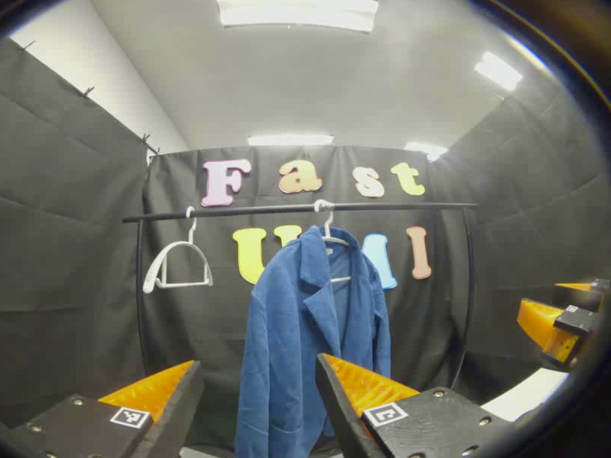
Comparing the spot at pixel [363, 139] and the blue jacket at [307, 349], the more distant object is the spot at pixel [363, 139].
Measured from the camera, the farther of the spot at pixel [416, 375] and the spot at pixel [226, 172] is the spot at pixel [226, 172].
The Euclidean distance from the spot at pixel [363, 139] to the blue jacket at [307, 349] measures 121 inches.
For the spot at pixel [193, 155] versus the spot at pixel [229, 135], closer to the camera is the spot at pixel [193, 155].
